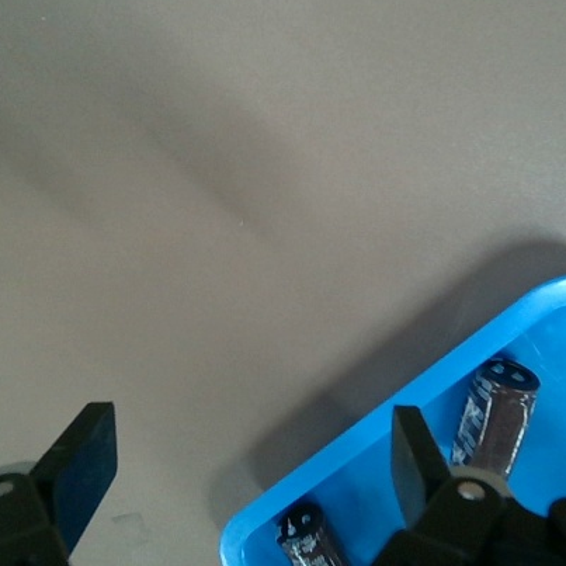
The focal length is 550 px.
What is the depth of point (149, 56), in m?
0.26
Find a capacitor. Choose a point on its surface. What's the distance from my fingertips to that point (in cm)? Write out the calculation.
Where the fingertips would meet: pixel (252, 440), depth ≈ 16.4 cm
Capacitor: pixel (499, 407), depth ≈ 25.4 cm
Ahead = object depth - fingertip depth = 25.4 - 16.4 = 9.0 cm
Right of the fingertips ≈ 11.0 cm
Down from the fingertips ≈ 1.9 cm
Distance = sqrt(ahead^2 + right^2 + down^2) = sqrt(9.0^2 + 11.0^2 + 1.9^2) = 14.3 cm
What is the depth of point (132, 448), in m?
0.32
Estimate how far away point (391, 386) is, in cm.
29.5
